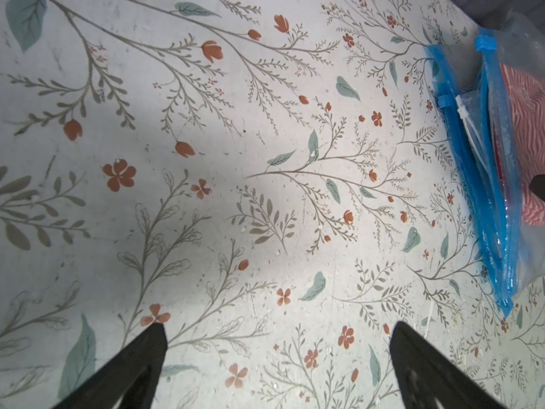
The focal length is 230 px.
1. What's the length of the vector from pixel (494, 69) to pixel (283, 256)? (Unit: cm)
30.6
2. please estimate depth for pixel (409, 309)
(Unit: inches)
8.8
